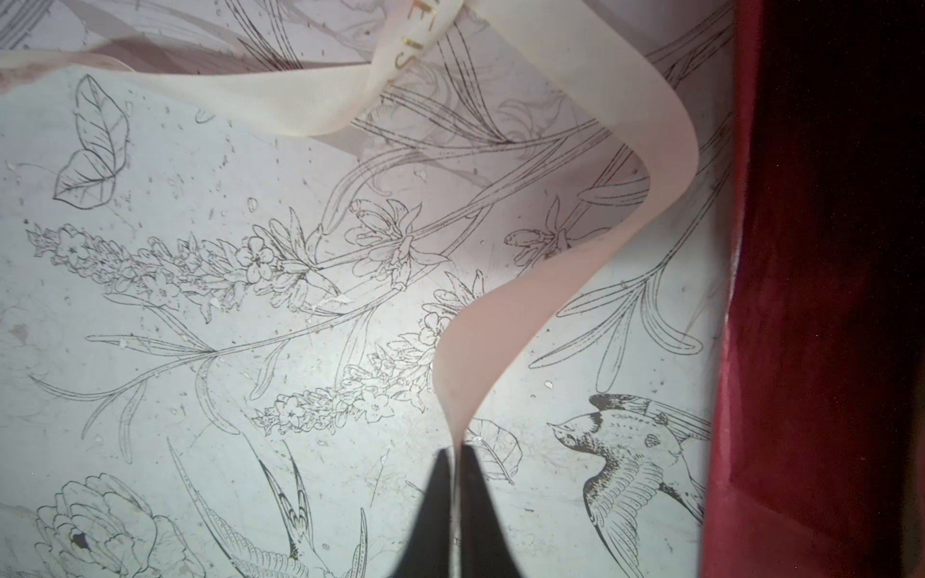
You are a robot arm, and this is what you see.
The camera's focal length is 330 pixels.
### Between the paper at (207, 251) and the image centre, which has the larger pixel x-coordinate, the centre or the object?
the centre

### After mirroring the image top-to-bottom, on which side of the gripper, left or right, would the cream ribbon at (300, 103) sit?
left

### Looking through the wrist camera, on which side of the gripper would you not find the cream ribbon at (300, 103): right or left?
right

